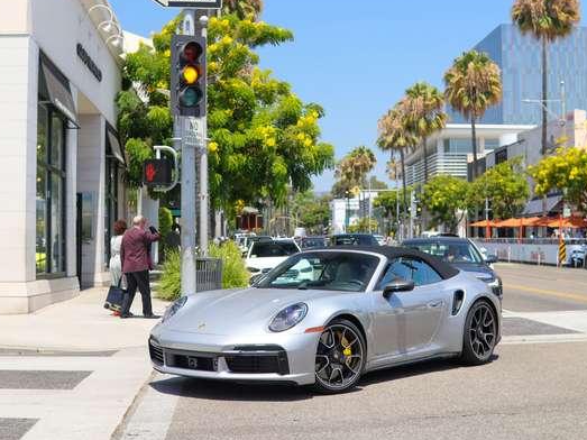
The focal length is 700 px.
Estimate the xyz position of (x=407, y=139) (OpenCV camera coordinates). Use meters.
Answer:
(10.06, -7.05, 61.44)

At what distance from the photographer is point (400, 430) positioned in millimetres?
4980

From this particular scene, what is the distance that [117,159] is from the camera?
2181cm

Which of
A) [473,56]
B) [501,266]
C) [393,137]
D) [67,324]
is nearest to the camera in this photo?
[67,324]

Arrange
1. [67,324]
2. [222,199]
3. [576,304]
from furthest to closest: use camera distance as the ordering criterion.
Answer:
[222,199] → [576,304] → [67,324]

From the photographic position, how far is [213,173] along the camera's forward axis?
19467mm

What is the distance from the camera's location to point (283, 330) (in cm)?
583

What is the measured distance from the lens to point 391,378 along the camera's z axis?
6926mm

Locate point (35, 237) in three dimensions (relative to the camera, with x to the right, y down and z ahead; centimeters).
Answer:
(-498, 34, 1357)

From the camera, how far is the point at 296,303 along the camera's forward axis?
611 cm

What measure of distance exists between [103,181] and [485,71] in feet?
124

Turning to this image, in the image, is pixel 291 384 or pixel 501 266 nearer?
pixel 291 384

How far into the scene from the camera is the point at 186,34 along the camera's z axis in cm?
992

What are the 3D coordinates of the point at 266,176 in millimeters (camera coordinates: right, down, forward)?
(-784, -1258, 20401)

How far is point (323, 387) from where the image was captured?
6.03 metres

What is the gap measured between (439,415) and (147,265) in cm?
738

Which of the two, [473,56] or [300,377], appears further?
[473,56]

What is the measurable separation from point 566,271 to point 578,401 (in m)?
26.5

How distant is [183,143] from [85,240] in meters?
10.8

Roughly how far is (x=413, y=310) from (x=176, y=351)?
237 cm

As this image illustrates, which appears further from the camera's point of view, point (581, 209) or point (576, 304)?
point (581, 209)

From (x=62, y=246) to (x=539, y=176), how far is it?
1308 inches

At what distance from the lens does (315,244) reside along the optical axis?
1269 inches
